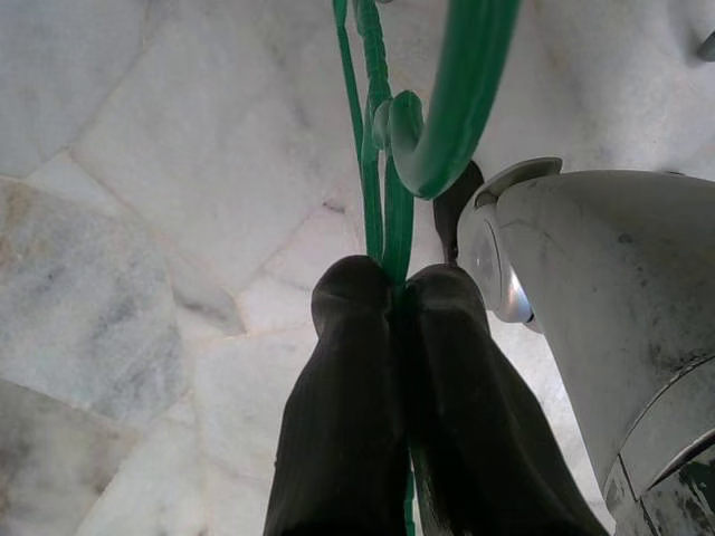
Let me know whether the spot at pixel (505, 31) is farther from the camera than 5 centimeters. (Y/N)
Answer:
Y
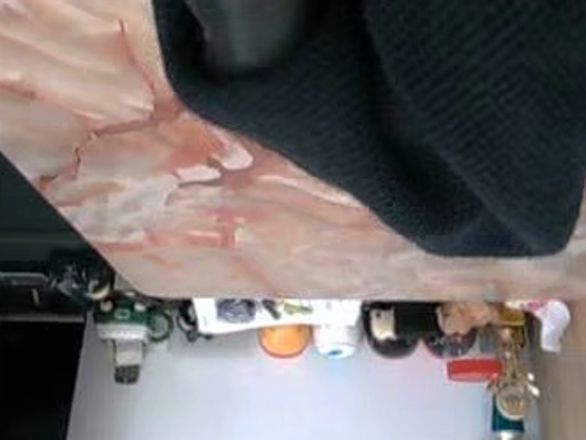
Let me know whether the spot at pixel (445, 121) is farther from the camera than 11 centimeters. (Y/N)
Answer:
N
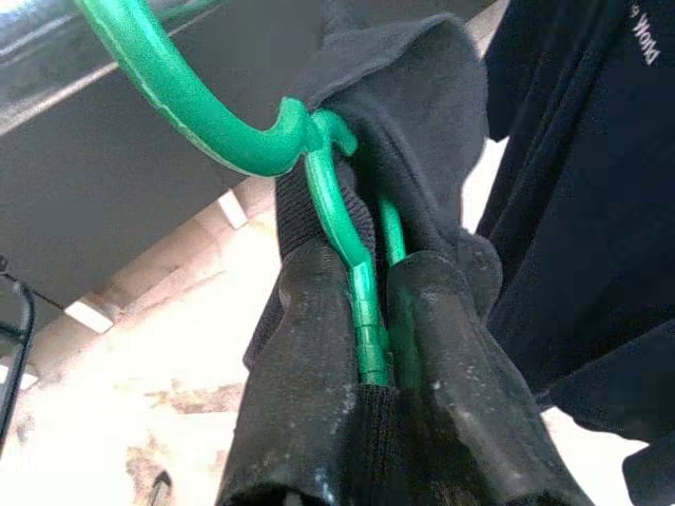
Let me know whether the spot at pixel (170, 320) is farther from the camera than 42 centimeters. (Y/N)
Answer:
Y
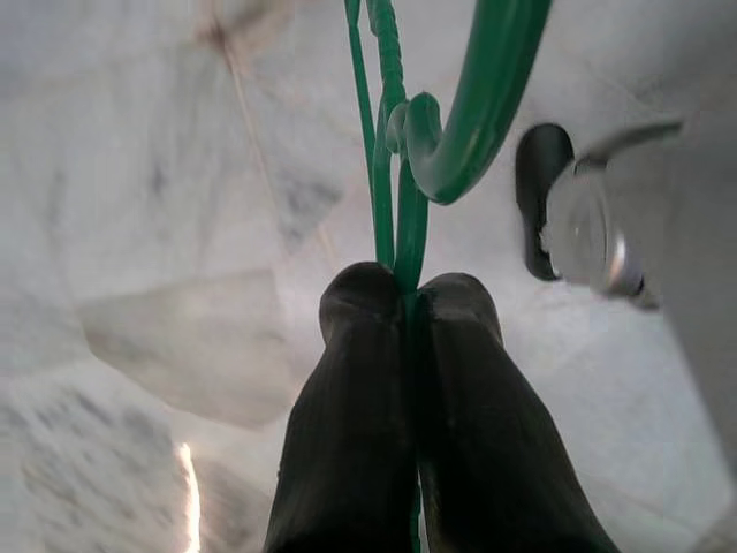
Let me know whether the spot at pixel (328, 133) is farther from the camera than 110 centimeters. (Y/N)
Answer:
N
